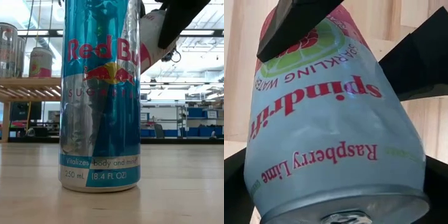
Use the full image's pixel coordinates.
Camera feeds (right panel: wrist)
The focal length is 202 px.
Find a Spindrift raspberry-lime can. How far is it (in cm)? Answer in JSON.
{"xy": [328, 118], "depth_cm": 6.4}
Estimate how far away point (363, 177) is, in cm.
5.7
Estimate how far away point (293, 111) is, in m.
0.069
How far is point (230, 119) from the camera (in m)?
0.251
